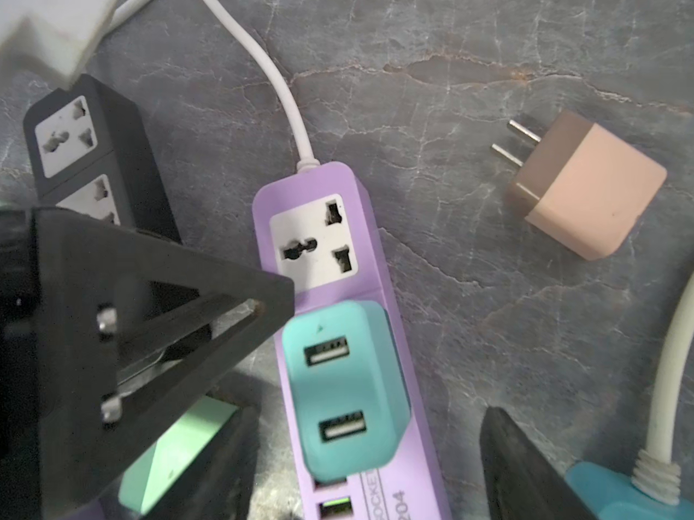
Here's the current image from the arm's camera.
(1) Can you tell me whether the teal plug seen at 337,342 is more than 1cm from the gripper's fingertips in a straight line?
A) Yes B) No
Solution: A
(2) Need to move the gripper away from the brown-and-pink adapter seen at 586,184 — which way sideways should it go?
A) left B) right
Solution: A
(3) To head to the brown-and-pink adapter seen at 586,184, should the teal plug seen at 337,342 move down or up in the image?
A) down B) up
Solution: B
